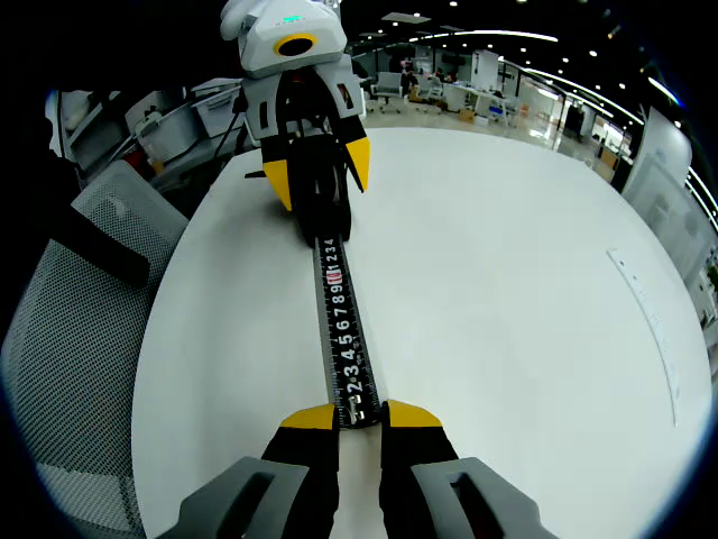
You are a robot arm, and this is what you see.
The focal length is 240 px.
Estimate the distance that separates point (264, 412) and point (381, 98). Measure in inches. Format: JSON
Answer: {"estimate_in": 185.4}
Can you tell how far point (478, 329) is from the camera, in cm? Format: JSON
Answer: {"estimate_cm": 15.2}
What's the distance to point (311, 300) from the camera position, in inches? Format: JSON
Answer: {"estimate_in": 6.8}
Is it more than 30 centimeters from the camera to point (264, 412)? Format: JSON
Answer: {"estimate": false}
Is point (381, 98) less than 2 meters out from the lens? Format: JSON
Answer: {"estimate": false}
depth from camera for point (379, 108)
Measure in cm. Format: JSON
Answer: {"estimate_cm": 319.8}
